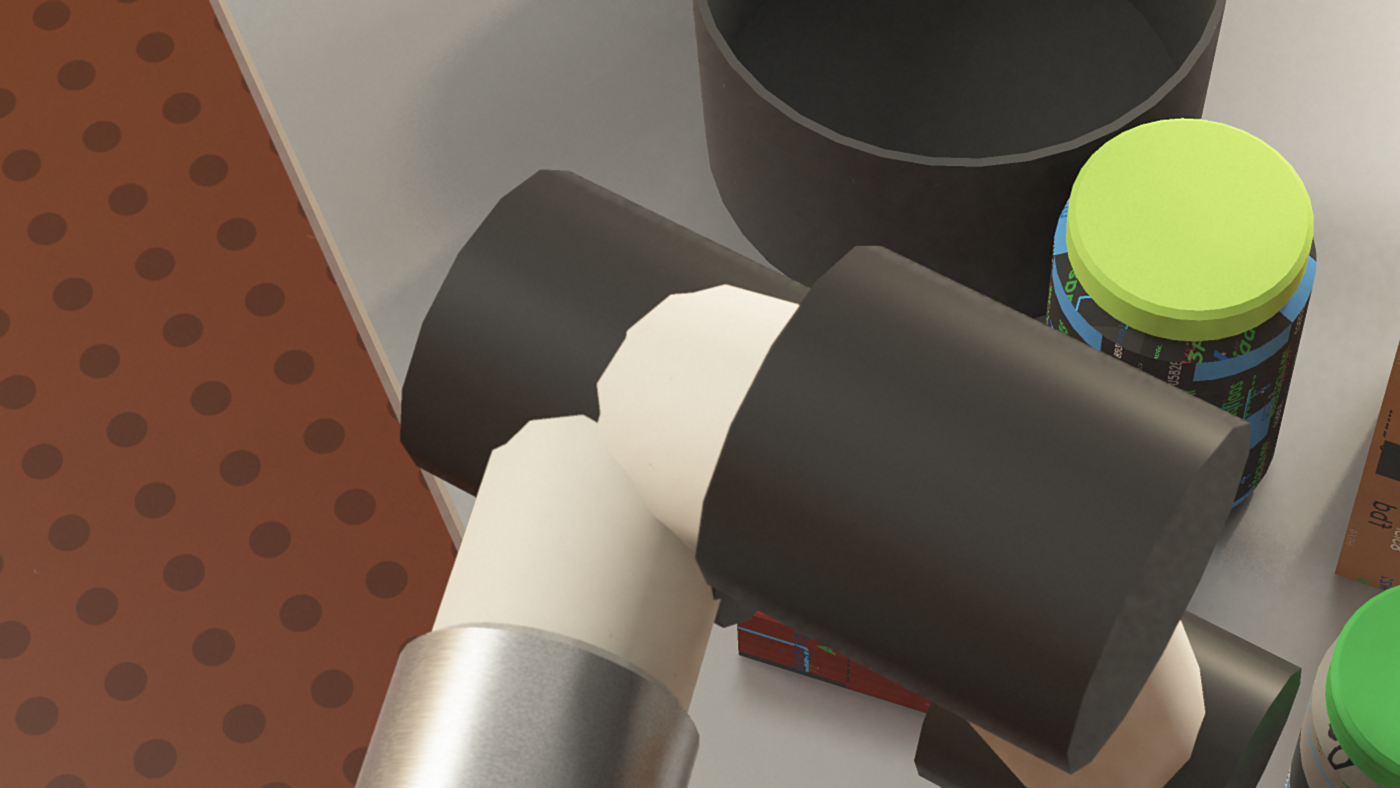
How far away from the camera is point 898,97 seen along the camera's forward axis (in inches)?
43.92

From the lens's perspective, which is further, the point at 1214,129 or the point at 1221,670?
the point at 1214,129

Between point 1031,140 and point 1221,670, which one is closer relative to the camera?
point 1221,670

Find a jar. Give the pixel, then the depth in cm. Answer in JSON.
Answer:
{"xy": [1191, 268], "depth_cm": 93.5}

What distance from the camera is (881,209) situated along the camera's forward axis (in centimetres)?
101.7

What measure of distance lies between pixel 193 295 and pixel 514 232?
1420mm

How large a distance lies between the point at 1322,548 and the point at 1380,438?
3.35 inches

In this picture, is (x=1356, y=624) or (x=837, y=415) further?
(x=1356, y=624)

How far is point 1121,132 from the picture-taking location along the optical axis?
1.00m

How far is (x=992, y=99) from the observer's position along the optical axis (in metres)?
1.11

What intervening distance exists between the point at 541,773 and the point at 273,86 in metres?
0.56

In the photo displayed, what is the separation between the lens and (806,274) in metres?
1.07

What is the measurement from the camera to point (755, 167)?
41.14 inches

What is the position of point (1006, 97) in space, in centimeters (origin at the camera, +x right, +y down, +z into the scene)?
(10.3, -10.0, 111.4)

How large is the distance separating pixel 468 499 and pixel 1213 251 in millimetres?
255

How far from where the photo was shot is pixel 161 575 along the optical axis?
1.96m

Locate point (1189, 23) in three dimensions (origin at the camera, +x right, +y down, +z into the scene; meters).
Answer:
(0.162, -0.123, 1.091)

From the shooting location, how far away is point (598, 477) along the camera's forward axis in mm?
649
